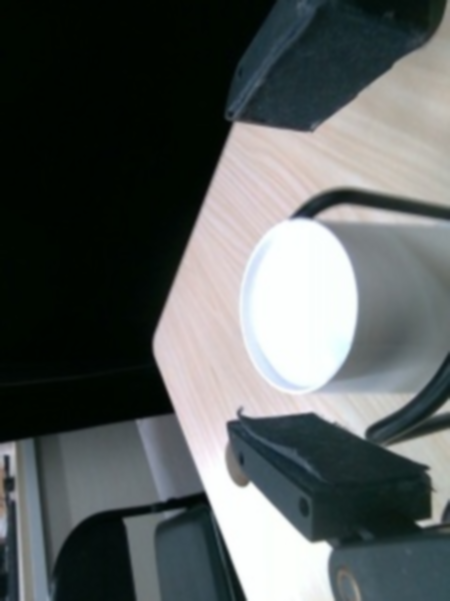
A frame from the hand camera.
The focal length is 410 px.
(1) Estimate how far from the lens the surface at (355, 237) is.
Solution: 12.9 centimeters
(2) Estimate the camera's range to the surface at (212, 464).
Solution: 45.7 centimeters
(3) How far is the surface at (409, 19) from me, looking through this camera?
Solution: 7.0 centimeters
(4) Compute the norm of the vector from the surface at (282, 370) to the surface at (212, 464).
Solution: 34.8 centimeters
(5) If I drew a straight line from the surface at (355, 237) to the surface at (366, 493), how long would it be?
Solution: 8.4 centimeters
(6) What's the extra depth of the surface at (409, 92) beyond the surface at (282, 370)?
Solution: 11.8 centimeters
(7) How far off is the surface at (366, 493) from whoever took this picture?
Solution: 6.5 centimeters
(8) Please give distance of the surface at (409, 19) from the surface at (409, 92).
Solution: 23.5 centimeters
